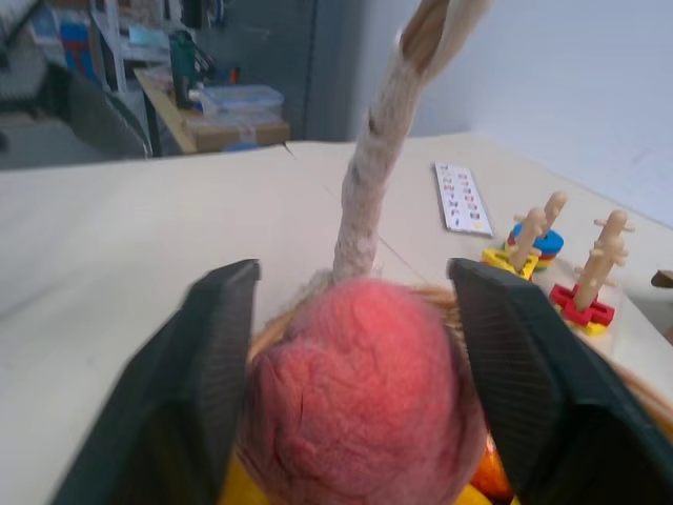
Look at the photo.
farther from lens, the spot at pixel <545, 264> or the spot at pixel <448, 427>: The spot at pixel <545, 264>.
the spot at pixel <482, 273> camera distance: 3.3 in.
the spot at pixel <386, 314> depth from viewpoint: 3.6 in.
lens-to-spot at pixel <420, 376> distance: 3.2 in.
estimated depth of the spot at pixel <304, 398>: 3.1 in.
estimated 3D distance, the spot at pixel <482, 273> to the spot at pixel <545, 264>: 14.4 in.
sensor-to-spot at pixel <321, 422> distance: 3.0 in.
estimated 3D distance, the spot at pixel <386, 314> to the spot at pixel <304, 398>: 1.0 in.
